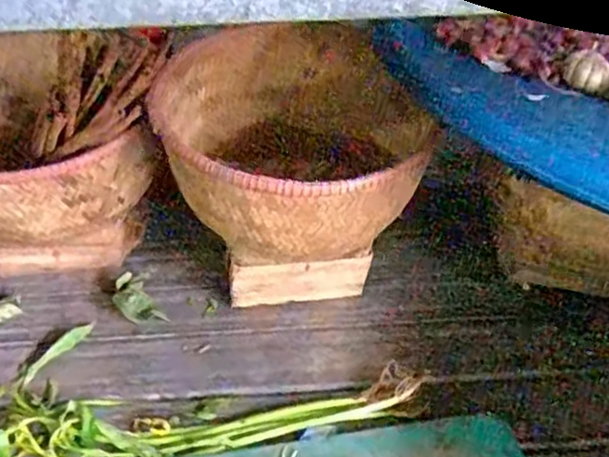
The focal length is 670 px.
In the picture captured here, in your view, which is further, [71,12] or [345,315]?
[345,315]

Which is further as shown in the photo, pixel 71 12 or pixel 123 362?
pixel 123 362

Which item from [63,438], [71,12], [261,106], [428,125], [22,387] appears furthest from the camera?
[261,106]

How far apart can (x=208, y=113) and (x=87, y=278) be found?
0.238m

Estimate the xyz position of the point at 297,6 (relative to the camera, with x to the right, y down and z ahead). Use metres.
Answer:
(-0.003, -0.080, 0.241)

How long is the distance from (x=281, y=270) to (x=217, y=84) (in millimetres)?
217

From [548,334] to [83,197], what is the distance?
0.470 m

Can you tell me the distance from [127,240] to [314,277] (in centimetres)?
23.2

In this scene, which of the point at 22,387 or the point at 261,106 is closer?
the point at 22,387

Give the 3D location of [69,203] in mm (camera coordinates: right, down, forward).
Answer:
(-221, -23, 621)

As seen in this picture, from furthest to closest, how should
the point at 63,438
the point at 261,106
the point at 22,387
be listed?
the point at 261,106 > the point at 22,387 > the point at 63,438

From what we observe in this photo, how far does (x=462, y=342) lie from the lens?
2.172ft

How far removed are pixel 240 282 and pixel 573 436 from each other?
0.339 metres

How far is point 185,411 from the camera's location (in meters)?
0.599

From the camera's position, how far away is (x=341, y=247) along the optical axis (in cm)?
59.9

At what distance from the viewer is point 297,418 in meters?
0.582

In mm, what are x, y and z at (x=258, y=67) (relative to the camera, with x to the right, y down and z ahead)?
(-51, -180, 743)

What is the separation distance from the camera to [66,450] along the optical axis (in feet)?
1.832

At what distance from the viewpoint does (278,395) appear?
621mm

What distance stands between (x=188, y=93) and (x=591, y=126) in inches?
15.99

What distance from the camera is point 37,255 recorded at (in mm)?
744

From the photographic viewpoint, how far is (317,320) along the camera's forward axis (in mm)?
702

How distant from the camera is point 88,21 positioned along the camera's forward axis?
24.1cm
